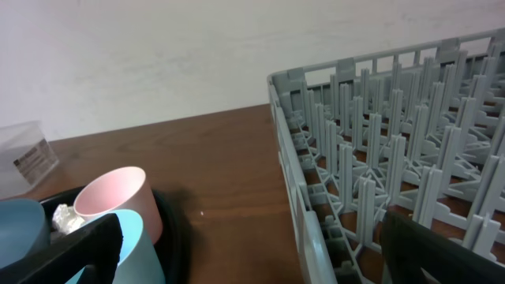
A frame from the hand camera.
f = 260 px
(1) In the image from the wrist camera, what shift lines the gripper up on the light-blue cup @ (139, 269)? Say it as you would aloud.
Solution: Left by ninety-one millimetres / down by one hundred eleven millimetres.
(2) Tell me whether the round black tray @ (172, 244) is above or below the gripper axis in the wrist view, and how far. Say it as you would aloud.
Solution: Down by one hundred fifty-one millimetres.
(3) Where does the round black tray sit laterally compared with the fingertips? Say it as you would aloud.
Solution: Left by eighty-seven millimetres.
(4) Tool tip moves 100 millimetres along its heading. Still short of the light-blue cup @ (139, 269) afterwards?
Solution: No.
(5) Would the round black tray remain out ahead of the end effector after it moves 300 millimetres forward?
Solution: No.
